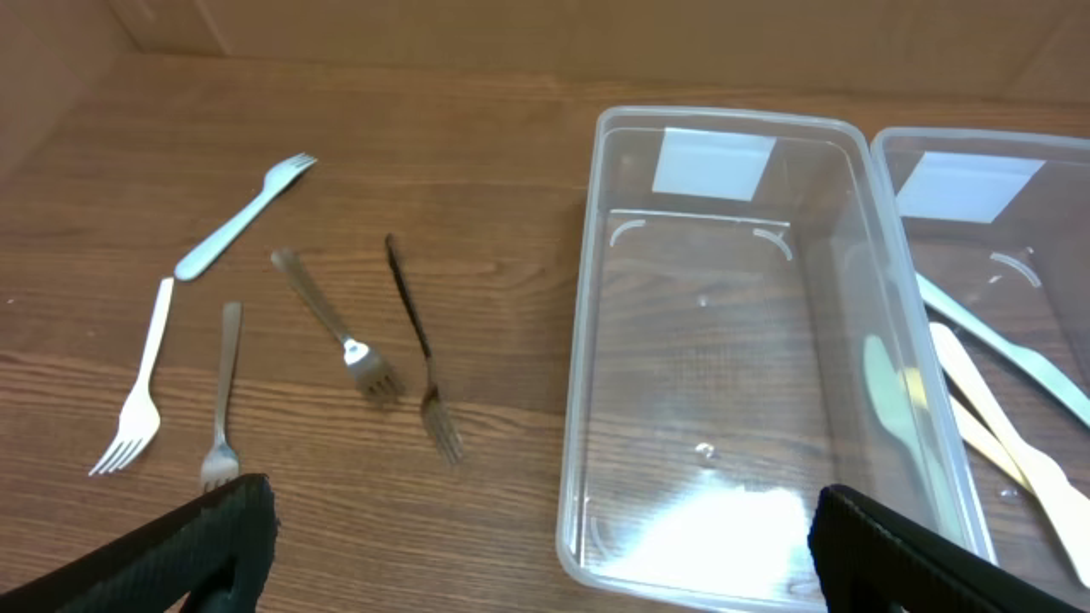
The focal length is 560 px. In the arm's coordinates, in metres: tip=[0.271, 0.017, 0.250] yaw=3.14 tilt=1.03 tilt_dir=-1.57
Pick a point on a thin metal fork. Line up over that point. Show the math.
Thin metal fork: pixel (368, 368)
Where the gripper would land: below the image
Gap right in the image ≈ -0.128 m
Gap up in the image ≈ 0.156 m
Image right, in the arm's axes = (cos(yaw), sin(yaw)) = (cos(3.14), sin(3.14)) = (-1.000, 0.002)
Image up, in the arm's axes = (-sin(yaw), cos(yaw)) = (-0.002, -1.000)
Move = gap right · image right + gap up · image up = -0.128 · (-1.000, 0.002) + 0.156 · (-0.002, -1.000) = (0.128, -0.156) m
Goal = tip + move = (0.271, 0.017) + (0.128, -0.156) = (0.399, -0.139) m
Length of the move = √(0.128² + (-0.156)²) = 0.202 m
Already lined up (within 0.02 m)? 0.202 ≥ 0.02, so no
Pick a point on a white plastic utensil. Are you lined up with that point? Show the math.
White plastic utensil: pixel (1065, 503)
Where the gripper would land: below the image
Gap right in the image ≈ 0.315 m
Gap up in the image ≈ 0.061 m
Image right, in the arm's axes = (cos(yaw), sin(yaw)) = (cos(3.14), sin(3.14)) = (-1.000, 0.002)
Image up, in the arm's axes = (-sin(yaw), cos(yaw)) = (-0.002, -1.000)
Move = gap right · image right + gap up · image up = 0.315 · (-1.000, 0.002) + 0.061 · (-0.002, -1.000) = (-0.315, -0.060) m
Goal = tip + move = (0.271, 0.017) + (-0.315, -0.060) = (-0.044, -0.043) m
Length of the move = √((-0.315)² + (-0.060)²) = 0.321 m
Lined up (within 0.02 m)? 0.321 ≥ 0.02, so no
